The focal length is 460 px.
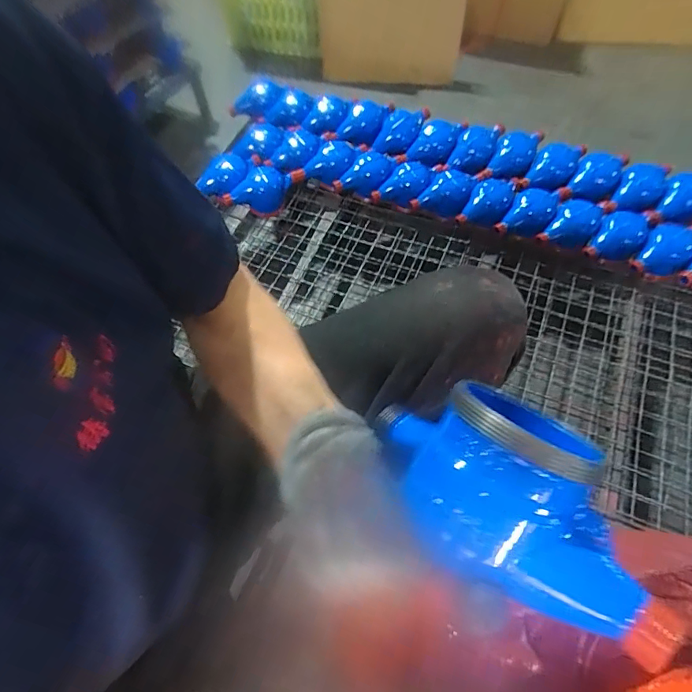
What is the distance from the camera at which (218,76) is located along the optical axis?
164.4 cm

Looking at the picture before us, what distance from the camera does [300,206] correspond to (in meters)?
1.014

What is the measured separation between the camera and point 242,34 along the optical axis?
1.558 meters

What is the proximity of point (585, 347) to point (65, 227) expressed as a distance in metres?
0.816

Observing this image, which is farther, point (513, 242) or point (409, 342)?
point (513, 242)

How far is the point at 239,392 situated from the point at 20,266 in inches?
7.26

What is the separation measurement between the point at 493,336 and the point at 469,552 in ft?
0.777

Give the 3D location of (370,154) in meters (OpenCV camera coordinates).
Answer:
(0.050, -0.398, 0.954)

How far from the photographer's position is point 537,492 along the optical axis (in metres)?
0.196

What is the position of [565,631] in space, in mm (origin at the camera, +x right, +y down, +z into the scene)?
(245, 318, 513)

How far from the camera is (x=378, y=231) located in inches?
39.07

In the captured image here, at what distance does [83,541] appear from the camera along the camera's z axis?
23.3cm

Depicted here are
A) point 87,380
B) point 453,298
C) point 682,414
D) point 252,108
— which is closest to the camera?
point 87,380

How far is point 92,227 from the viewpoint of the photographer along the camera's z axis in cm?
22.9

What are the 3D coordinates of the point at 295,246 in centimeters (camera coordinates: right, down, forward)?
(-10.6, -20.8, 95.9)

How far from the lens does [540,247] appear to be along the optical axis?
886mm

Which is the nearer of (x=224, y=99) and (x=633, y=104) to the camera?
(x=633, y=104)

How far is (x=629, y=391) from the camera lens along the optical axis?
0.760 metres

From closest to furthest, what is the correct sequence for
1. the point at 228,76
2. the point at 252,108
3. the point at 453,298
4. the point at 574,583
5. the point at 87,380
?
the point at 574,583, the point at 87,380, the point at 453,298, the point at 252,108, the point at 228,76

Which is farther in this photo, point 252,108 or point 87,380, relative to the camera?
point 252,108

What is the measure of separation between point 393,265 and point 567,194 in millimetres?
364

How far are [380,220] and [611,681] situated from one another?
0.834 meters

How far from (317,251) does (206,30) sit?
1.155 meters
